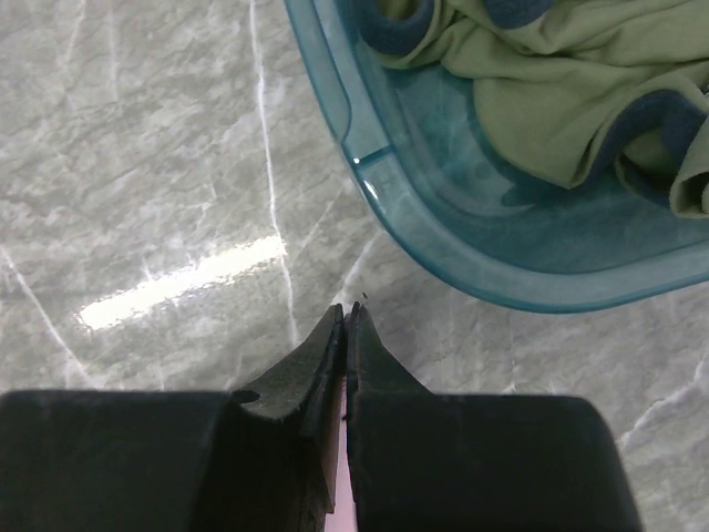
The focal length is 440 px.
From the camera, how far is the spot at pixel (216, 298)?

~0.239 meters

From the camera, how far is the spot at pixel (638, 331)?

~0.237 meters

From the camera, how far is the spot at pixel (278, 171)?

~0.231 meters

